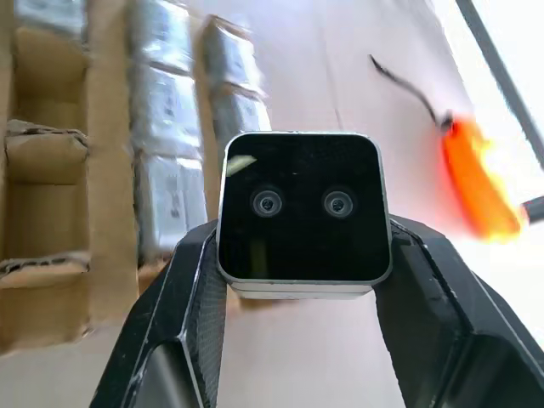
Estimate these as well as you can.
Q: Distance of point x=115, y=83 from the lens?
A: Depth: 15.1 centimeters.
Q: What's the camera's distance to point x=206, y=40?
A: It's 20.6 centimeters away.
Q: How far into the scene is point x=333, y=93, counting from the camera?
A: Roughly 30.8 centimeters from the viewpoint.
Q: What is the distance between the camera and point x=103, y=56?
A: Maybe 15.2 centimeters.
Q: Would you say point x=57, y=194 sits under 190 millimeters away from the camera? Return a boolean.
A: True
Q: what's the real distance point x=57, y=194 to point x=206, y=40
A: Estimated: 12.9 centimeters.
